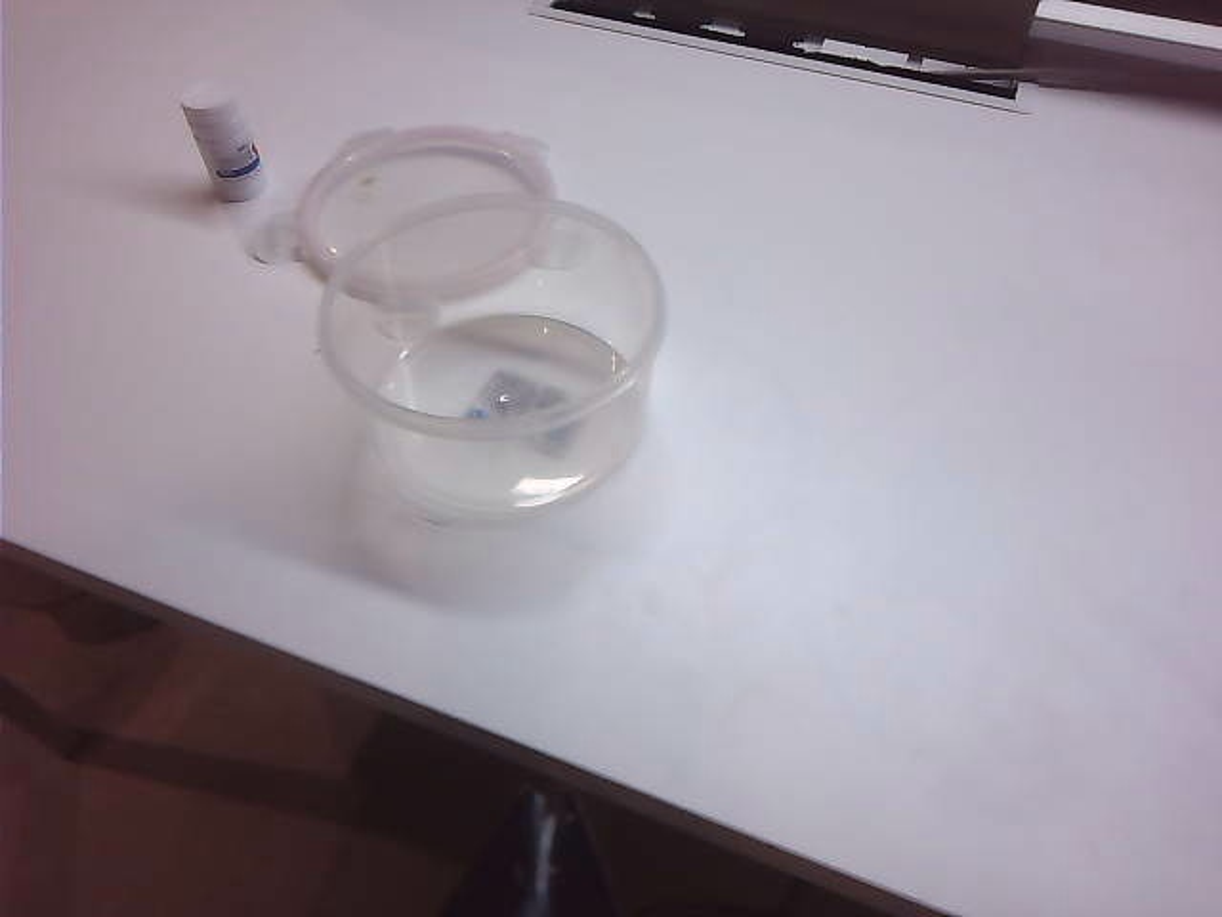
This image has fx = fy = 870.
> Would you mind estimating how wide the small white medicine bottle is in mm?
33mm
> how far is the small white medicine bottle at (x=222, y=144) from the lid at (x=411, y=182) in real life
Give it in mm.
113mm
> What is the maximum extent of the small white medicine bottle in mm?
66mm
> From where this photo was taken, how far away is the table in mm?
425mm
